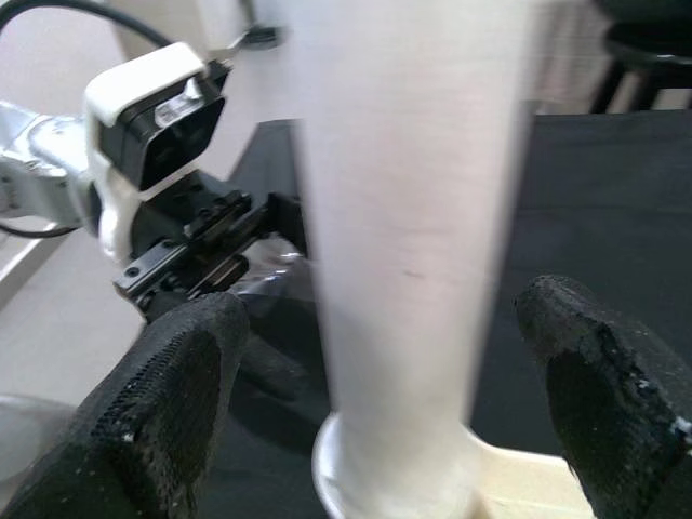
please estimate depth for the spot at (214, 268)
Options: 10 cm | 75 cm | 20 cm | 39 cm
20 cm

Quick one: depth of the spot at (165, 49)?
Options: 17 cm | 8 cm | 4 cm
17 cm

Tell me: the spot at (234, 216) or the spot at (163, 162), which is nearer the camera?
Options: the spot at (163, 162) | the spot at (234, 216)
the spot at (163, 162)

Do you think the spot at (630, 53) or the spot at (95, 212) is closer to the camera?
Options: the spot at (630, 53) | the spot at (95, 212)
the spot at (95, 212)

